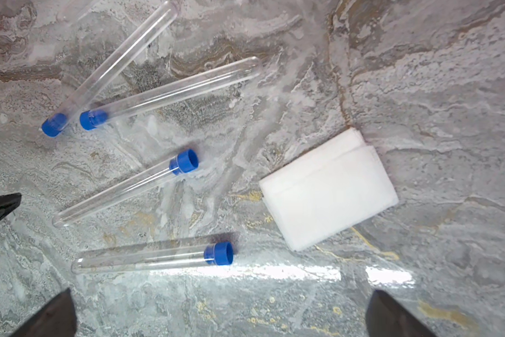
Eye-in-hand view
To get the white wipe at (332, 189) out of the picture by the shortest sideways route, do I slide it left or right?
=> right
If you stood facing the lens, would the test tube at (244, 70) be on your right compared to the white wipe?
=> yes
